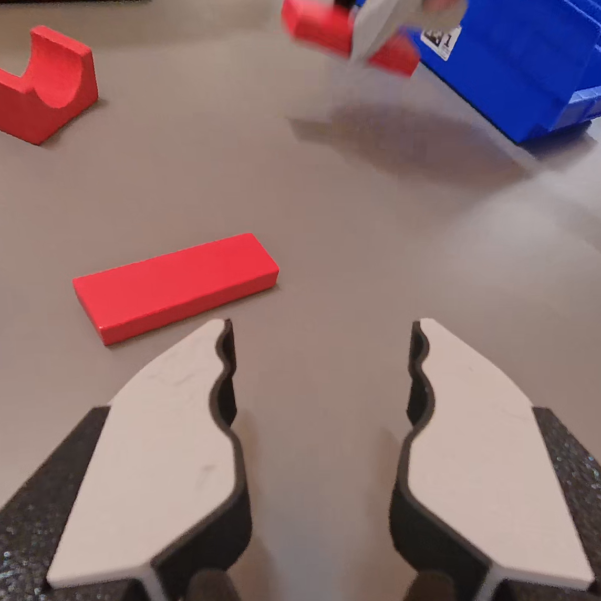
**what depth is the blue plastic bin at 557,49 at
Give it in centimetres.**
36.7 centimetres

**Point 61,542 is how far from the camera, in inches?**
2.4 inches

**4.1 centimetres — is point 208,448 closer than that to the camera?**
No

